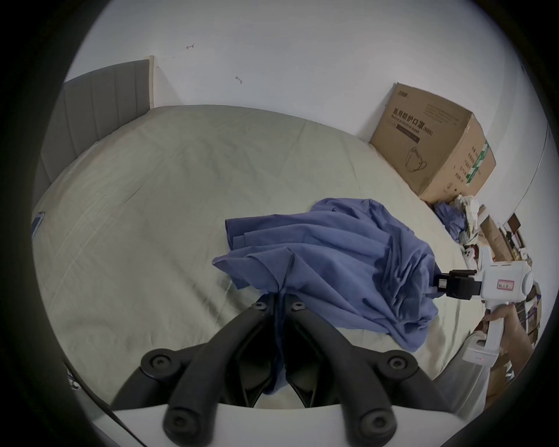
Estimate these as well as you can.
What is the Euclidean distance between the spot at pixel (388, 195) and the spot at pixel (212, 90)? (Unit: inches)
41.4 inches.
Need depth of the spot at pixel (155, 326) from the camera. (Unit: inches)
5.1 inches.
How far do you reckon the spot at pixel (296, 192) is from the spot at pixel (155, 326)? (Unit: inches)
12.9 inches.
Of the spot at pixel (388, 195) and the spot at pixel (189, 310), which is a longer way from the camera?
The spot at pixel (388, 195).
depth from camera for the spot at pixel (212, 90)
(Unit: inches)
27.8 inches.
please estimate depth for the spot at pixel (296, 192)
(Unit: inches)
13.2 inches.
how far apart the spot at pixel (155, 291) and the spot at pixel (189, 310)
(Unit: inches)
2.0 inches.
